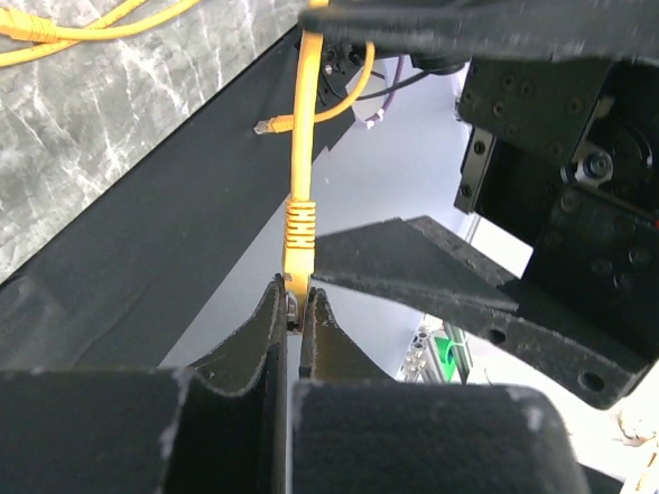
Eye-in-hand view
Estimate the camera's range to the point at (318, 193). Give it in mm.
Approx. 471 mm.
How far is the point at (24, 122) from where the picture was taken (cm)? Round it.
Approx. 24 cm.
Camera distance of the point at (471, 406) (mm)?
Approx. 32 mm.
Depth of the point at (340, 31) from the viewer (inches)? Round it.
Approx. 4 in.
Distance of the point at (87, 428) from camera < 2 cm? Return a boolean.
False
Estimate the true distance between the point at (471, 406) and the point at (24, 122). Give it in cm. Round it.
Approx. 29 cm.
